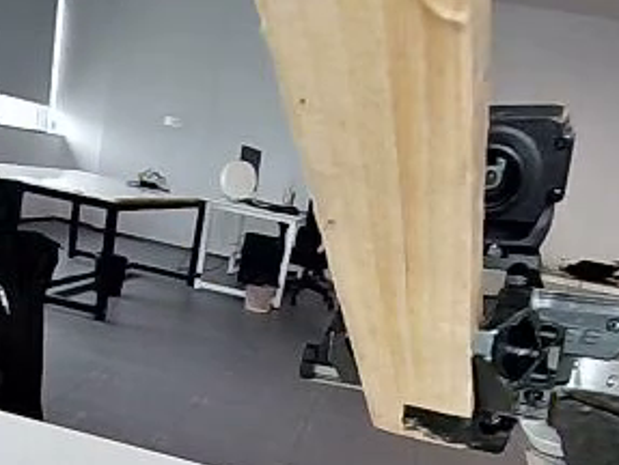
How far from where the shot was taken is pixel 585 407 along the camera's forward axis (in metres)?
0.089

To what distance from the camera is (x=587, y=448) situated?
0.287 ft

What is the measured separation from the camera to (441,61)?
95 millimetres

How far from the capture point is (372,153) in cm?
11.0

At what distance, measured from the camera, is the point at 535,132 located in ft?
0.862

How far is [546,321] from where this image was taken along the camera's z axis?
253 mm

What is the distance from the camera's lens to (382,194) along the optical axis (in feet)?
0.382
